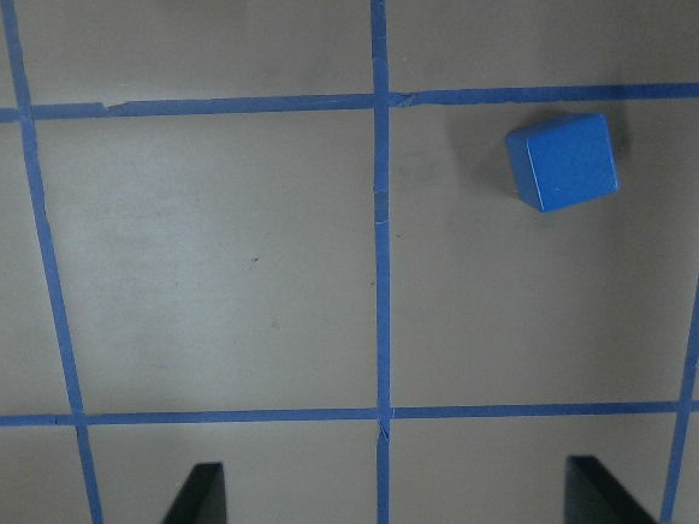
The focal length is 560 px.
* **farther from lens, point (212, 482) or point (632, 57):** Point (632, 57).
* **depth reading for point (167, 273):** 41.7 centimeters.
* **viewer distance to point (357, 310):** 42.2 centimeters.
